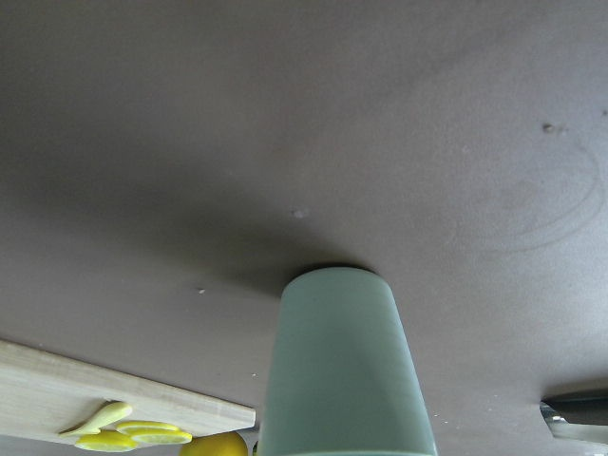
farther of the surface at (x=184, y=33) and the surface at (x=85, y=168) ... surface at (x=85, y=168)
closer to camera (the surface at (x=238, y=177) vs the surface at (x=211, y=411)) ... surface at (x=238, y=177)
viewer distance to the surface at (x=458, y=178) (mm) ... 163
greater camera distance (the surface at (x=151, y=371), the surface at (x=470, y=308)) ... surface at (x=151, y=371)
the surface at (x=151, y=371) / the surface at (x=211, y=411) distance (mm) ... 83
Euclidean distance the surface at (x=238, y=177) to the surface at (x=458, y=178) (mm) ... 81
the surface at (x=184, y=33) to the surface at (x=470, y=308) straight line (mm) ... 212
